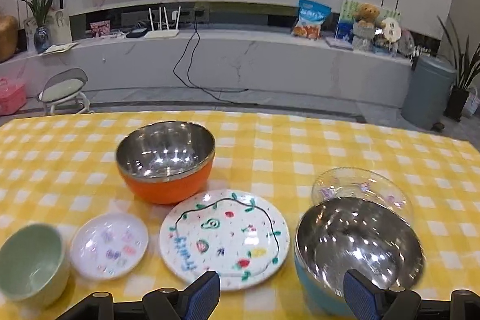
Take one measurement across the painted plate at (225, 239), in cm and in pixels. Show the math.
True size ≈ 14.7 cm
Edge pixels: (161, 224), (287, 253)
Size in pixels = √((287 - 161)² + (253 - 224)²) = 129 px
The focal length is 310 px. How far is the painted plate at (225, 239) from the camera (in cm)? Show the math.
Distance from the camera = focal length × true size / size in pixels = 310 × 14.7 / 129 = 35.3 cm
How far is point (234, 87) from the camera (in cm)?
164.9
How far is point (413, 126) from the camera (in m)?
1.626
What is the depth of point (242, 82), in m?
1.639
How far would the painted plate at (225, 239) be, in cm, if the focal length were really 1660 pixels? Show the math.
Distance from the camera = focal length × true size / size in pixels = 1660 × 14.7 / 129 = 189.2 cm
